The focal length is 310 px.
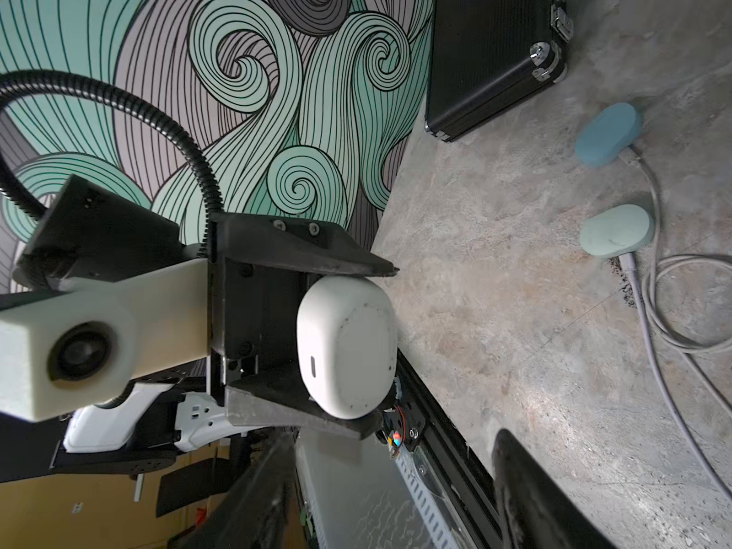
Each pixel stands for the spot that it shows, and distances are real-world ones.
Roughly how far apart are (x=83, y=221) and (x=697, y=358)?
0.444 meters

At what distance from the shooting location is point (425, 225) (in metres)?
0.564

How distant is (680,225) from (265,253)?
0.350 metres

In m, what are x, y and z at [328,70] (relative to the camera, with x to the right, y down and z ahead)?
(-0.069, -0.362, 0.589)

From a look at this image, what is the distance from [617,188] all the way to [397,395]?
0.424 metres

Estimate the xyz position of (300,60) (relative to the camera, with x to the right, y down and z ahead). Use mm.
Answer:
(-117, -364, 568)

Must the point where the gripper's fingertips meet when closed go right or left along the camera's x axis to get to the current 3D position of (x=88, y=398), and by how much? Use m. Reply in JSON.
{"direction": "left", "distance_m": 0.106}

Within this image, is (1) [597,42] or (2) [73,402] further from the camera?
(1) [597,42]

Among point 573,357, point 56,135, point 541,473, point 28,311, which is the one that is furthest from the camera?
point 56,135

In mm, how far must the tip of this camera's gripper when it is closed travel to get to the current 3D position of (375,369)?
38

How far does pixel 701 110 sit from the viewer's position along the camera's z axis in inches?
10.14

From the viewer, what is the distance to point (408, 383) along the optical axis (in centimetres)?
53.6

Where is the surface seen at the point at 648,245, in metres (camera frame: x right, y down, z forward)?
(0.271, -0.026, 0.277)

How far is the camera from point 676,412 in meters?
0.244

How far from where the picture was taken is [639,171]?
29.2 cm

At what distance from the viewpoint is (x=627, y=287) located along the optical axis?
0.287 meters

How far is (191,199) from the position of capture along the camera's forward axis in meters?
0.600

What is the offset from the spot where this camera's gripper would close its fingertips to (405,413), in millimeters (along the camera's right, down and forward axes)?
(62, 169, 424)

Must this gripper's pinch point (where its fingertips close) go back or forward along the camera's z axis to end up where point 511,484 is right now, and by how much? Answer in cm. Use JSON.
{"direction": "back", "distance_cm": 1.9}

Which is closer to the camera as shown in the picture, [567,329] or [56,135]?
[567,329]

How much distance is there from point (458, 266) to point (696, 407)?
297mm

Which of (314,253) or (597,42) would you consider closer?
(314,253)

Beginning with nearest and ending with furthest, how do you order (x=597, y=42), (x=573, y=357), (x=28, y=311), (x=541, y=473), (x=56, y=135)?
(x=541, y=473)
(x=28, y=311)
(x=573, y=357)
(x=597, y=42)
(x=56, y=135)

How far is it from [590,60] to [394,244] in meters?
0.403

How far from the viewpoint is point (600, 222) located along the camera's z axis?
0.295m

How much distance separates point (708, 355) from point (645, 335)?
42 mm

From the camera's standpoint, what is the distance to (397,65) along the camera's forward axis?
62.5 cm
